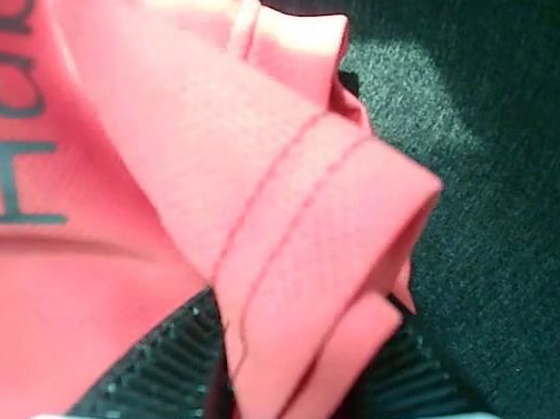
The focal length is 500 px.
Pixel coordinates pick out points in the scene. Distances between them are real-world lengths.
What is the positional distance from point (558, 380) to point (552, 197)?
2.17 inches

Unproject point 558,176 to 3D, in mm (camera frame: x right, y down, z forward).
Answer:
(78, -9, 141)

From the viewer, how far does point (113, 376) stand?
3.63 inches

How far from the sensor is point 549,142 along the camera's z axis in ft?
0.456

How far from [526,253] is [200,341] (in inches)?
3.77

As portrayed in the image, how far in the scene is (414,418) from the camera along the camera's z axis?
0.082 m

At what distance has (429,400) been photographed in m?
0.086

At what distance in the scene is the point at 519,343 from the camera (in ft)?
0.480

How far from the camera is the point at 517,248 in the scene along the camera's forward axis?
0.467ft

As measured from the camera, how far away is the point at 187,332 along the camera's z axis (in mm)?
105

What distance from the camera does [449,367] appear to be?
0.305 feet

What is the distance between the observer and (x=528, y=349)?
0.482 ft

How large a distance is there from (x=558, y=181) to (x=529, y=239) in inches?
0.71

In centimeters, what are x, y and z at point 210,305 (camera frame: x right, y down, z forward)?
(-1.6, 2.2, 11.5)

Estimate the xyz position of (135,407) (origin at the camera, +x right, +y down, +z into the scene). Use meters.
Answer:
(-0.024, 0.033, 0.086)
